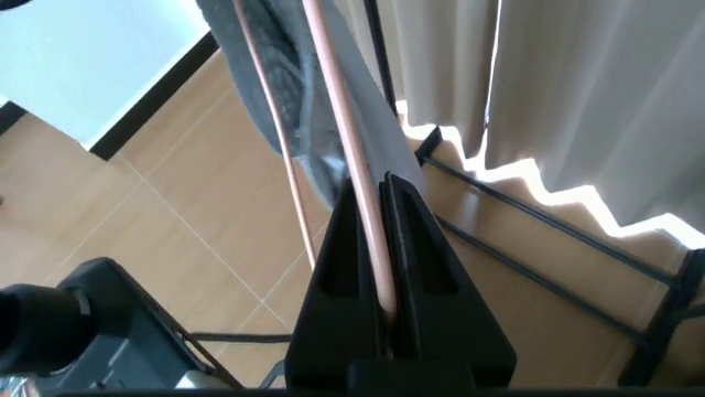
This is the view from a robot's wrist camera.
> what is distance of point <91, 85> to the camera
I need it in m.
Approximately 1.485 m.
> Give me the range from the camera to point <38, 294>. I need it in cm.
It's about 35.0 cm away.
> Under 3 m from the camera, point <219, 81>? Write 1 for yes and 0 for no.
1
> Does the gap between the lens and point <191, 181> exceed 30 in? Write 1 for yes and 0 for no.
1
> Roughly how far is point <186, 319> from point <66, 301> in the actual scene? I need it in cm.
I get 88.2 cm.
